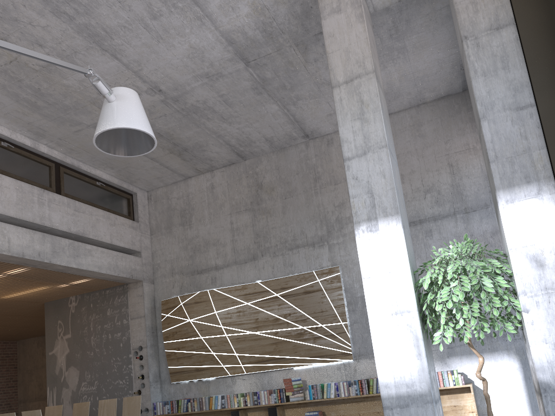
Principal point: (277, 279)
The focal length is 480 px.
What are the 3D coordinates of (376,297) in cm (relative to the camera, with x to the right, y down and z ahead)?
(83, 15, 398)

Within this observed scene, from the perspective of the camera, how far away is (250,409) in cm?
800

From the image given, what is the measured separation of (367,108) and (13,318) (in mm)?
10141

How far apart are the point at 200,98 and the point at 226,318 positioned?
140 inches

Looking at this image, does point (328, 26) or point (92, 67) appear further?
point (92, 67)

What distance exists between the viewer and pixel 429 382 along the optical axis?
372 cm

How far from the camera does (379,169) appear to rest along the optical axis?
4.11 meters

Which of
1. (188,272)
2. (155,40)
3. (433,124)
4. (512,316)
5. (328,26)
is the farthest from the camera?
(188,272)

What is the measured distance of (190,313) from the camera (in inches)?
328

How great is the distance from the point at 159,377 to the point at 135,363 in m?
0.50

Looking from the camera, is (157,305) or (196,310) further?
(157,305)

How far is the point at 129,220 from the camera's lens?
349 inches

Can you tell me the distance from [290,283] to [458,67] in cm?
403

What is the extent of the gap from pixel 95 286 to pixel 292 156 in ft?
14.3

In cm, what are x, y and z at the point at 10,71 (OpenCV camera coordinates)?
(-316, -246, 562)

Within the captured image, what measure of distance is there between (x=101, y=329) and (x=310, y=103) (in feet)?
18.6

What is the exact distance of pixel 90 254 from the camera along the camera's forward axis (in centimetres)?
778

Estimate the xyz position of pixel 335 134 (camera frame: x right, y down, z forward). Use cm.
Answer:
(98, -245, 803)

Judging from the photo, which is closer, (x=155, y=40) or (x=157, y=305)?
(x=155, y=40)

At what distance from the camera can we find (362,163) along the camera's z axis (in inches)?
165

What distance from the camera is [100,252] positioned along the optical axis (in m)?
7.99

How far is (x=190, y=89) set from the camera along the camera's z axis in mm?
6381

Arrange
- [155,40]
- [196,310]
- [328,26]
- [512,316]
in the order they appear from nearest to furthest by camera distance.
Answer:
[512,316] < [328,26] < [155,40] < [196,310]
